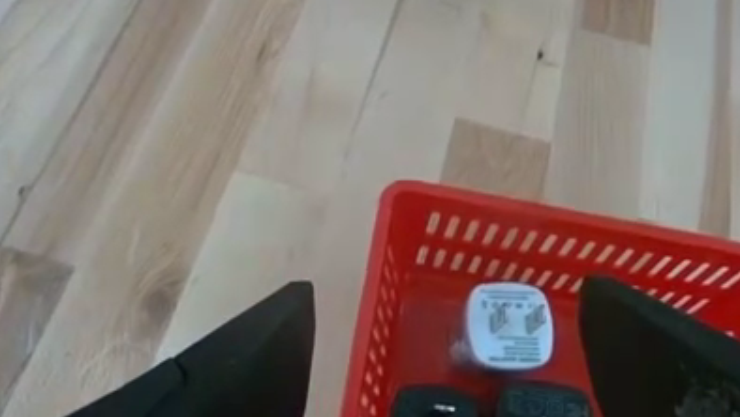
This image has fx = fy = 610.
The arm's lateral step to align the jaws with the white charger is 2.8 centimeters right.
In the pointing direction, the distance still to close between the jaws and the white charger is 8.7 centimeters.
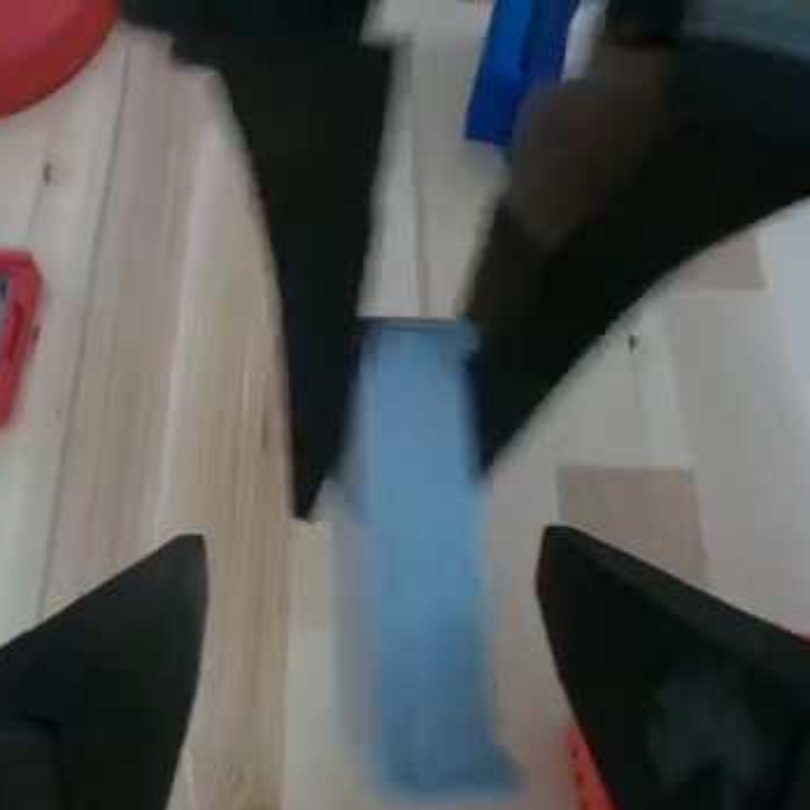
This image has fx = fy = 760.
The arm's lateral step to align the jaws with the blue block seen at x=413, y=652 is 0.2 centimeters right.
